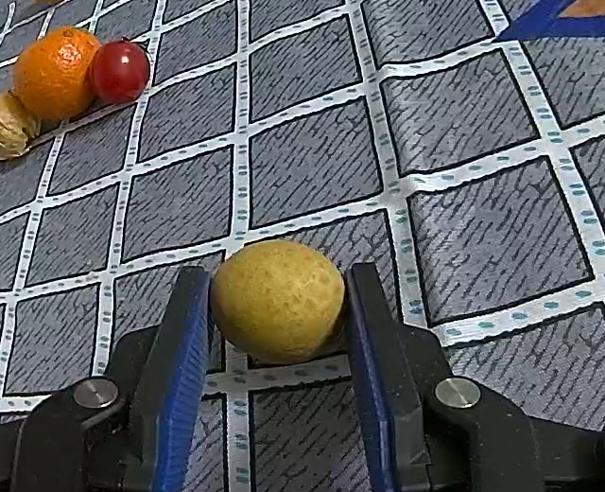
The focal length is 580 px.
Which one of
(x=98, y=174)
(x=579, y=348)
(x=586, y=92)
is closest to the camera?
(x=579, y=348)

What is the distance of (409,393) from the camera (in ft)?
0.274

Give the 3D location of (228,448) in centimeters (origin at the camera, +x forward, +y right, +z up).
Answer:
(12.7, -1.6, -4.6)

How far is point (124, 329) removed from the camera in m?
0.155

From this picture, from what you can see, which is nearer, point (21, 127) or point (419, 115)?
point (419, 115)

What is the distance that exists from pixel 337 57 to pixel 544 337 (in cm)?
10.6

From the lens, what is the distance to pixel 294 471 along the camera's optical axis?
0.119 meters

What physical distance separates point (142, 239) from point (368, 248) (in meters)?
0.070

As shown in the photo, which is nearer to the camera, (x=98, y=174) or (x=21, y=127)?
(x=98, y=174)

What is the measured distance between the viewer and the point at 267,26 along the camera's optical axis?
19.5cm

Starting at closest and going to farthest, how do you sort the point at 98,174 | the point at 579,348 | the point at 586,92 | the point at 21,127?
the point at 579,348 → the point at 586,92 → the point at 98,174 → the point at 21,127

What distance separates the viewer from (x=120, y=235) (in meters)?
0.174

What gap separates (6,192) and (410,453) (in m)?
0.200

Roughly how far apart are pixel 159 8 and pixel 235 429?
18.7 centimetres

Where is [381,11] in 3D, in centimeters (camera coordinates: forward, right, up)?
(17.4, 2.6, 7.3)

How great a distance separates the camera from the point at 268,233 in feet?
0.495

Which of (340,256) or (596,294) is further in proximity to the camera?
(340,256)

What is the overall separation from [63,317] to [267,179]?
7.5cm

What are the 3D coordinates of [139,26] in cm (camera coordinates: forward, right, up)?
(23.4, -7.1, 9.4)

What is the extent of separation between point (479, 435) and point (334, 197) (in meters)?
0.085

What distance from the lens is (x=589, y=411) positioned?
0.328 feet

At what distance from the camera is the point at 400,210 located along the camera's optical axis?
13.8cm

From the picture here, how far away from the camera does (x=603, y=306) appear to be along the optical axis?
0.108m
